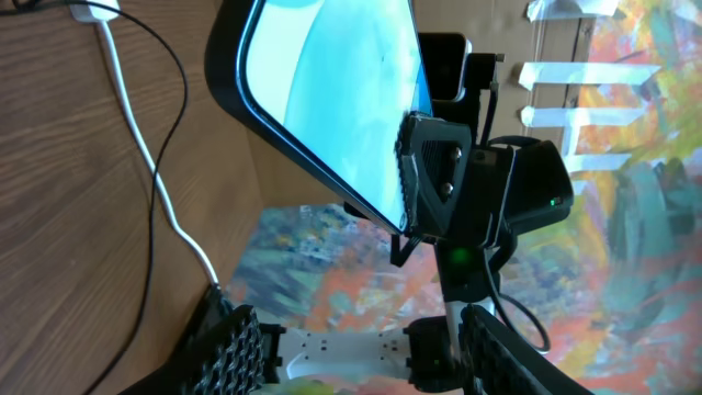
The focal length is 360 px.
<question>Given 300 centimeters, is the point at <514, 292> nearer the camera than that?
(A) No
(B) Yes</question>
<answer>(B)</answer>
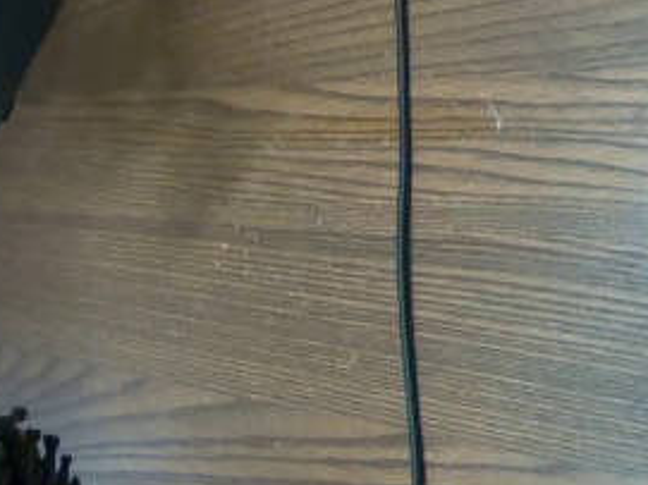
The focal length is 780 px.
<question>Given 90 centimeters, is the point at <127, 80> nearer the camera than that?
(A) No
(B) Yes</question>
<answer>(B)</answer>
